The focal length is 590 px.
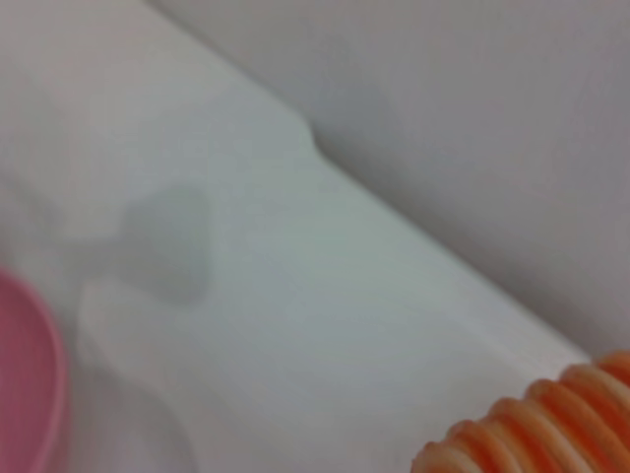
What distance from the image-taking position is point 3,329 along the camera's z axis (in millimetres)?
306

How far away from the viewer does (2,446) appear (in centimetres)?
27.3
